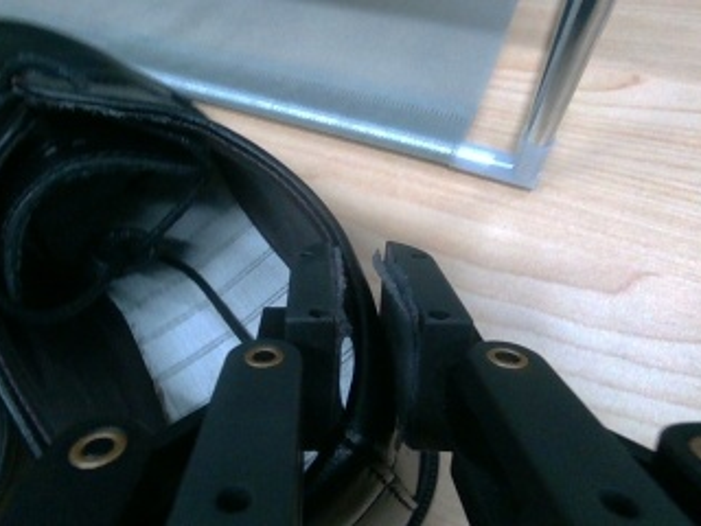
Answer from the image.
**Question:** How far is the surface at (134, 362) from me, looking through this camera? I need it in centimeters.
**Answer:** 17.3 cm

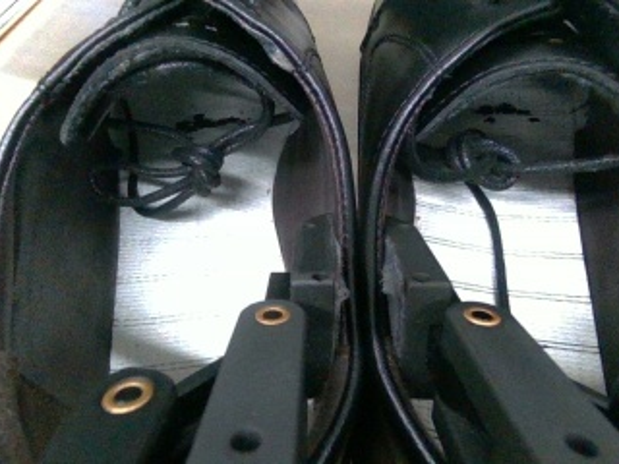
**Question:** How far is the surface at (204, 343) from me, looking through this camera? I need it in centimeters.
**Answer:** 19.0 cm

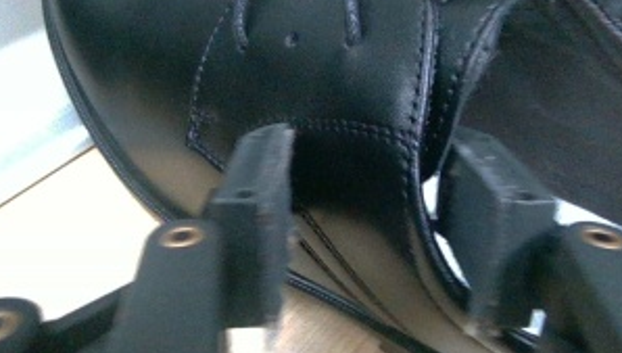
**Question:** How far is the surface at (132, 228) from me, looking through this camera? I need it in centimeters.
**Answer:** 18.6 cm

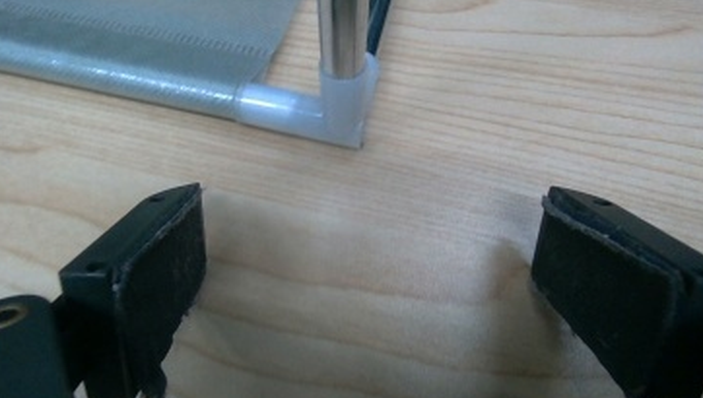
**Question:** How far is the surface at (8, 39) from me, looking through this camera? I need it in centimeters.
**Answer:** 12.3 cm

